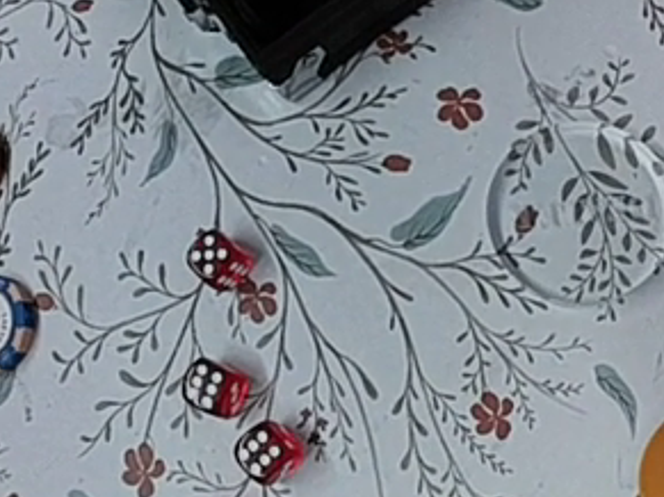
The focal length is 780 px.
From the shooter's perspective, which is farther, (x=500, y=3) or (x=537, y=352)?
(x=500, y=3)

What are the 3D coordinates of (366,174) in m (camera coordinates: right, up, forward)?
(0.012, 0.025, 0.266)

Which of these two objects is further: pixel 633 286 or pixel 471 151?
pixel 471 151

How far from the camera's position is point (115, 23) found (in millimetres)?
318

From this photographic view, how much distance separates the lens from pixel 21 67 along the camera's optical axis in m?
0.328

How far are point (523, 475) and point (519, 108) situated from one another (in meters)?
0.121

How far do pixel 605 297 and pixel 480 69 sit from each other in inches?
3.61

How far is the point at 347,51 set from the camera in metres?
0.272

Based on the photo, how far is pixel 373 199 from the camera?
263 mm

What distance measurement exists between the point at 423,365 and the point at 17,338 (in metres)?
0.156

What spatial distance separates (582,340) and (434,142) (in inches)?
3.30

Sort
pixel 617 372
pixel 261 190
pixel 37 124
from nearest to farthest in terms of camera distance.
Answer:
1. pixel 617 372
2. pixel 261 190
3. pixel 37 124

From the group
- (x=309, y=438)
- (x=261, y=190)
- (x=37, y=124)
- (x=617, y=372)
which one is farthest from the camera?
(x=37, y=124)

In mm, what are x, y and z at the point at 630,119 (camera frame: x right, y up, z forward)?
(99, 42, 243)

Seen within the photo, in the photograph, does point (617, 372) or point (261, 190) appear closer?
point (617, 372)

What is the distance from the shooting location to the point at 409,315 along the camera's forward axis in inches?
9.83

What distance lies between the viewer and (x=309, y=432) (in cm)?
25.0

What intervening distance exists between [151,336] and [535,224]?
0.139m

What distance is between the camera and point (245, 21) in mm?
254

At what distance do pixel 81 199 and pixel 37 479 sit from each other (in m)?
0.110

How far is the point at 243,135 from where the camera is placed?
0.284 meters

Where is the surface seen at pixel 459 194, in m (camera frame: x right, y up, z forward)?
(0.042, 0.018, 0.254)

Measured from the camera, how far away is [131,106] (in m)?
0.303
